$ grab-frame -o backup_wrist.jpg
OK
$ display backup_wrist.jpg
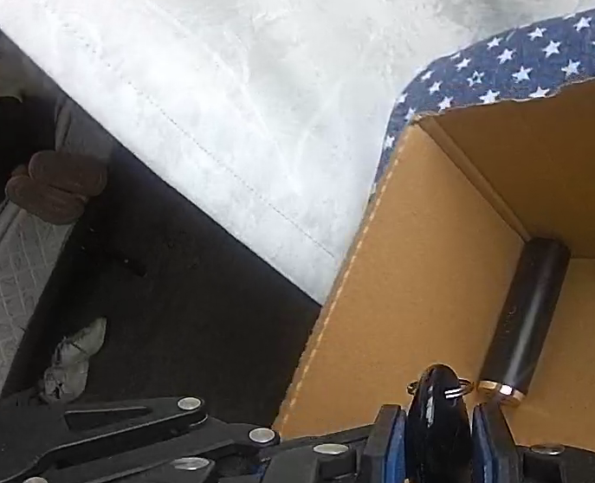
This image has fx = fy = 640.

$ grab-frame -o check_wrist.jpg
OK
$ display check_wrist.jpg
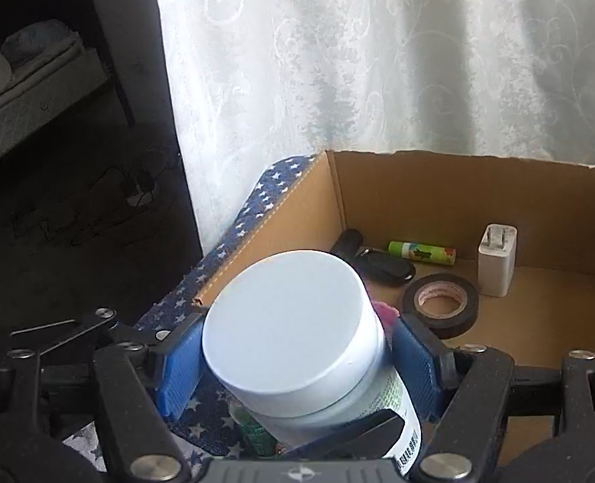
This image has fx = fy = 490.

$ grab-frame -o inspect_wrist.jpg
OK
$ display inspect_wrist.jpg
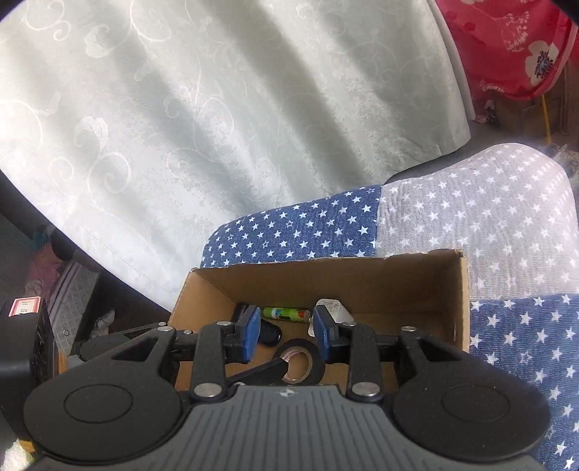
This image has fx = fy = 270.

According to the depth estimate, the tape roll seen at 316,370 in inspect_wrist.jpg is 0.268 m from the camera.
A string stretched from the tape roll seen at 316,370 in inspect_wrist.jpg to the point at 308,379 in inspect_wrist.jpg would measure 0.013 m.
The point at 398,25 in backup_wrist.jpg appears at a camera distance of 0.469 m.
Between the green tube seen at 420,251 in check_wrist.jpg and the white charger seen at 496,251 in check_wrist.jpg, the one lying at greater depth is the green tube.
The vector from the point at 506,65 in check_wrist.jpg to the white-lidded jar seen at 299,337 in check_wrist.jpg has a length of 1.053 m.
